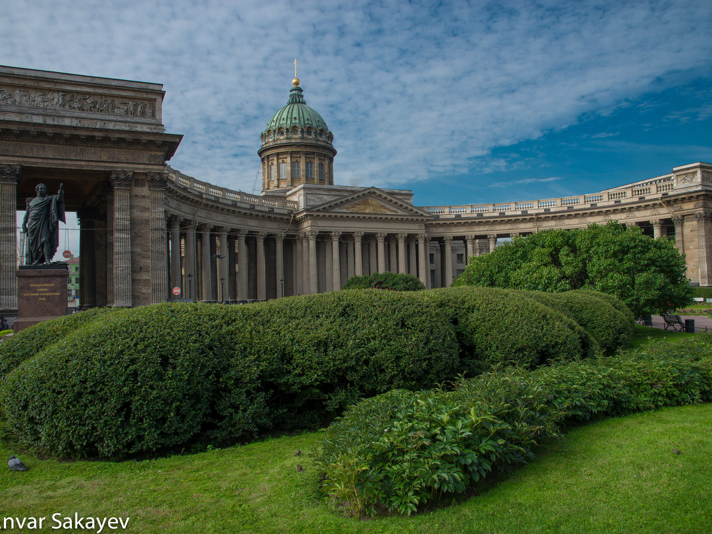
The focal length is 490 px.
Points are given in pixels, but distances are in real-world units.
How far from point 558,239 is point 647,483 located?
2269 cm

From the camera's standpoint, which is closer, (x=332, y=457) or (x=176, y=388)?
(x=332, y=457)

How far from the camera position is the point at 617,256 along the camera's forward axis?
24.6 meters

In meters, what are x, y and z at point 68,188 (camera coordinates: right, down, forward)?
(-19.11, -5.23, 32.85)

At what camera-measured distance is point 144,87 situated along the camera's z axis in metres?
29.3

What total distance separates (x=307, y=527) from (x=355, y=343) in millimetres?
4037

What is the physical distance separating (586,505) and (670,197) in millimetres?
50480

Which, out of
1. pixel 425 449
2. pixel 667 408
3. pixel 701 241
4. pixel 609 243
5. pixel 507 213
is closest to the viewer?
pixel 425 449

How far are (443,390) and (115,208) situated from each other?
2532 centimetres

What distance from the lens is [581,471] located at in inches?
251

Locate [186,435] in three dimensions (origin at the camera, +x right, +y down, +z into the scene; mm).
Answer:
(-2639, 2627, 7652)

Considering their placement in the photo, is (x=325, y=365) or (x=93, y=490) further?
(x=325, y=365)

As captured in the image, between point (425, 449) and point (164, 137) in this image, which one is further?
point (164, 137)

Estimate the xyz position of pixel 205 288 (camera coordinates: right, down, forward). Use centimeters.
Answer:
(-1271, 180, 4140)

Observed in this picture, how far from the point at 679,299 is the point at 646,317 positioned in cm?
170

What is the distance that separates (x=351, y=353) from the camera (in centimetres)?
895

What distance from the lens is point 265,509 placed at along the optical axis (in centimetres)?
580

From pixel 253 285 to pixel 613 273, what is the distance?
131 ft

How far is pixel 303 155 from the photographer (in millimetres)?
66872

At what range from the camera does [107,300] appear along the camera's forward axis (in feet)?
108

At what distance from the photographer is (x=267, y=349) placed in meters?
8.78

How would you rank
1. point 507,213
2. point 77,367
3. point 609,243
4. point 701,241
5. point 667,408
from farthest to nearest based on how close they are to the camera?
point 507,213 → point 701,241 → point 609,243 → point 667,408 → point 77,367

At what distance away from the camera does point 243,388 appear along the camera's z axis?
8.30m
